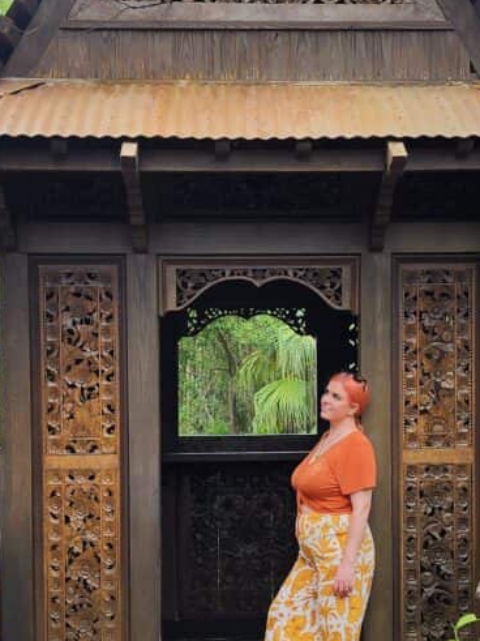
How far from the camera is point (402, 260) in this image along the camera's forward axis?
14.1ft

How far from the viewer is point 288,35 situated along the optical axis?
13.9 feet

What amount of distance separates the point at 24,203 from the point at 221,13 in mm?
1453

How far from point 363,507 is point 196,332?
264 centimetres

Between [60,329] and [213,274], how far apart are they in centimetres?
84

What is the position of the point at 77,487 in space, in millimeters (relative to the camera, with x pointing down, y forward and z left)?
(834, 4327, 831)

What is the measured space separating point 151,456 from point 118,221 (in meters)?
1.22

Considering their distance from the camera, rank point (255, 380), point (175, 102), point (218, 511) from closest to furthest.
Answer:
1. point (175, 102)
2. point (218, 511)
3. point (255, 380)

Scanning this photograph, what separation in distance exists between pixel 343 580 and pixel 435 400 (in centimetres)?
101

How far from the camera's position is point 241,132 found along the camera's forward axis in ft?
12.0

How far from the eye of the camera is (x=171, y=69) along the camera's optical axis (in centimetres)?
422

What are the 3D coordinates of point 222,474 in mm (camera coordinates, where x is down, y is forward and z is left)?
(1116, 6242, 128)

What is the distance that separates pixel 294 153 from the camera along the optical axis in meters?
3.73

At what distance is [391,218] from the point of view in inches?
168

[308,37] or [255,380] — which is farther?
[255,380]

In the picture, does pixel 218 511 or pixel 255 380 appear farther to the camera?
pixel 255 380

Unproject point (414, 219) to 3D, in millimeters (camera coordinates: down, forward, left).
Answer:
(-543, 4264, -932)

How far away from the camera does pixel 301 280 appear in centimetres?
427

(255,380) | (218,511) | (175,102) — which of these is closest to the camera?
(175,102)

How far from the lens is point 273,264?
4.27 metres

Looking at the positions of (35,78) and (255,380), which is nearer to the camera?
(35,78)

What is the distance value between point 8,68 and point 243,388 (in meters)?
11.6

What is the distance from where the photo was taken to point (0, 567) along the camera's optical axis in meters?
4.42
